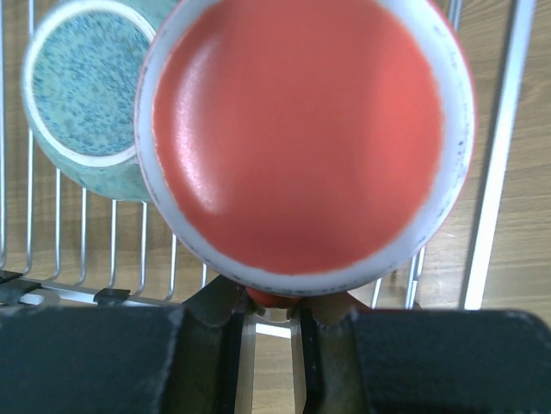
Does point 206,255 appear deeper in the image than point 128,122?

nope

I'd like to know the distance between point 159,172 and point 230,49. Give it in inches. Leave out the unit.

1.3

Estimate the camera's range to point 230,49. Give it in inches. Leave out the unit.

3.1

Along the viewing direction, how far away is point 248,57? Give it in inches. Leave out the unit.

3.1

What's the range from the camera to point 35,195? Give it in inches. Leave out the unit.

11.3

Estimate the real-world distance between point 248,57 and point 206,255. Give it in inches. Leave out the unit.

1.9

